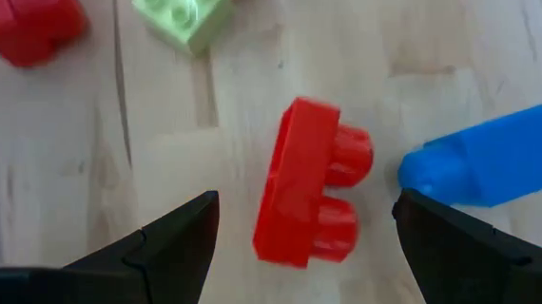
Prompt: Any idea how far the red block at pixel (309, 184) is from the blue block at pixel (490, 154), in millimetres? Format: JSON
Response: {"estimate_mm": 72}

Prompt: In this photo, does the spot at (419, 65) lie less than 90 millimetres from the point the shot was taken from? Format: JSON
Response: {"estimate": false}

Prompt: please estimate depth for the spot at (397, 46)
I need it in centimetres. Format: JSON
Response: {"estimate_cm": 15.4}

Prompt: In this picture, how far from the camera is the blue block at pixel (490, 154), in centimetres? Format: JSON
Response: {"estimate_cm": 11.7}

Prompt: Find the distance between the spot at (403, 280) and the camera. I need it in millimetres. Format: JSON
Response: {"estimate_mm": 141}

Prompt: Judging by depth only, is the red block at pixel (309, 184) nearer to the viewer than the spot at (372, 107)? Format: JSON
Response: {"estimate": true}

